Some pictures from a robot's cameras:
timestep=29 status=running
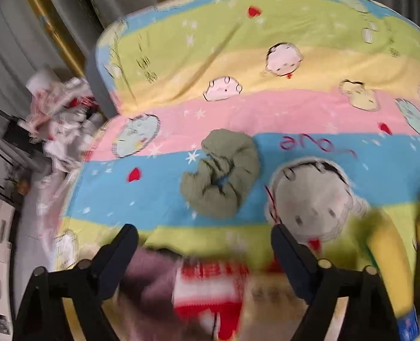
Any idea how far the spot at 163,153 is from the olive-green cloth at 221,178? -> 4.6 inches
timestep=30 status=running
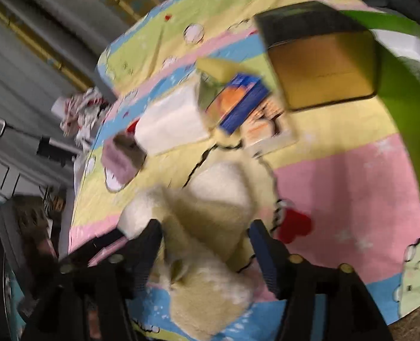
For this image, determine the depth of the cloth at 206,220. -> 6.1 inches
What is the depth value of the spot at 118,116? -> 19.9 inches
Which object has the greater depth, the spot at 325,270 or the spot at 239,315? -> The spot at 239,315
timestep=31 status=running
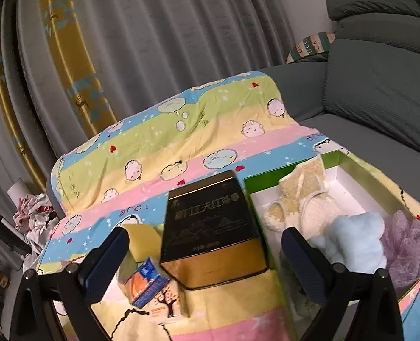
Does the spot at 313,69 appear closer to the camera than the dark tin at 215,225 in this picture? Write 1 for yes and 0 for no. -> 0
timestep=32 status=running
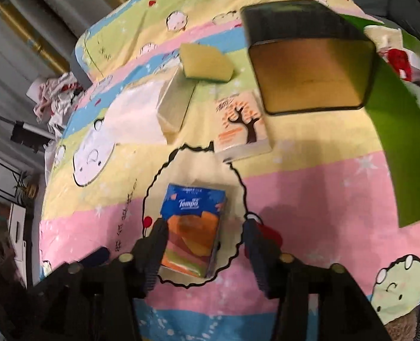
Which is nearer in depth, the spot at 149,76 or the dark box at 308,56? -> The dark box at 308,56
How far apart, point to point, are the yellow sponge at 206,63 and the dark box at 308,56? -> 5.6 inches
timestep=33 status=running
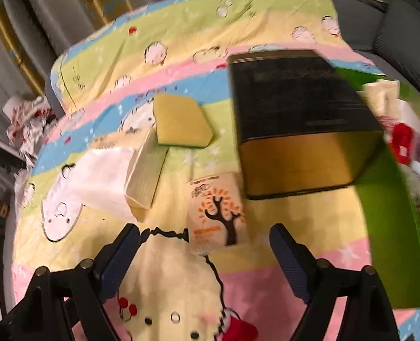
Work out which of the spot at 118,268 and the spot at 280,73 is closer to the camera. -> The spot at 118,268
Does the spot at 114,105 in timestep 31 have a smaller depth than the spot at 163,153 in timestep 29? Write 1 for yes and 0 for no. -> 0
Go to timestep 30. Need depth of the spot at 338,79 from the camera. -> 5.5 inches
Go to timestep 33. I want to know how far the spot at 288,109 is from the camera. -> 4.4 inches
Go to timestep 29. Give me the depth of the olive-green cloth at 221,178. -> 7.7 inches
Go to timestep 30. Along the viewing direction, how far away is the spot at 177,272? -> 4.7 inches
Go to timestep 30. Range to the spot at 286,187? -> 6.3 inches
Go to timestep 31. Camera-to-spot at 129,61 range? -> 32.1 inches
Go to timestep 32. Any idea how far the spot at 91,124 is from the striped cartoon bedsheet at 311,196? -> 18.0 inches
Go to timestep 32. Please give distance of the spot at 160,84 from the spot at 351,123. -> 8.8 inches
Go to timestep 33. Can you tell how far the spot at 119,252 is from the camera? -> 3.1 inches
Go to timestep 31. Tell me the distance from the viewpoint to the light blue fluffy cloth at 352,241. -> 5.1 inches
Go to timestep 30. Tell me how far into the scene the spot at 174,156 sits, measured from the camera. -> 10.7 inches
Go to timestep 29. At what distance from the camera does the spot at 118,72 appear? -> 12.4 inches
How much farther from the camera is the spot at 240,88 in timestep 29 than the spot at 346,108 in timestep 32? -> 6.6 inches
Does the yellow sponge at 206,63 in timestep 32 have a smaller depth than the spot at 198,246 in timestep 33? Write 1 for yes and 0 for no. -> 0
